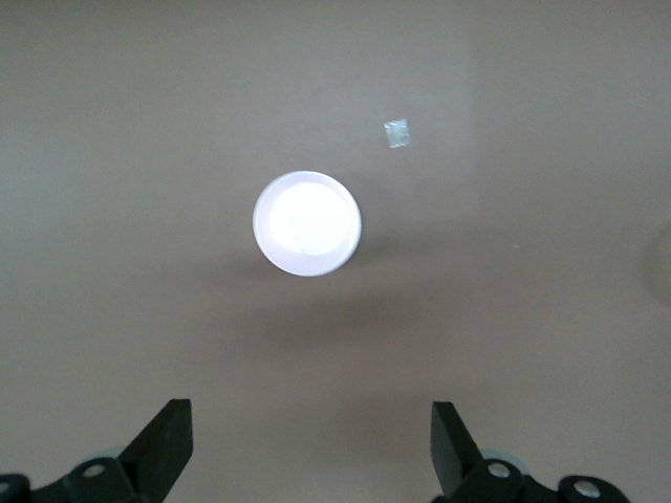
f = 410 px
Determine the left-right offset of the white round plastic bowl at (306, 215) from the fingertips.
29 millimeters to the left
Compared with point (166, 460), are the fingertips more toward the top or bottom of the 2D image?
top
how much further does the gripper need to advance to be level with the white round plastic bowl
341 millimeters
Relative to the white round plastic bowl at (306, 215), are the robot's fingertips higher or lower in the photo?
lower
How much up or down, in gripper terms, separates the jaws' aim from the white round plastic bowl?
82 millimeters up
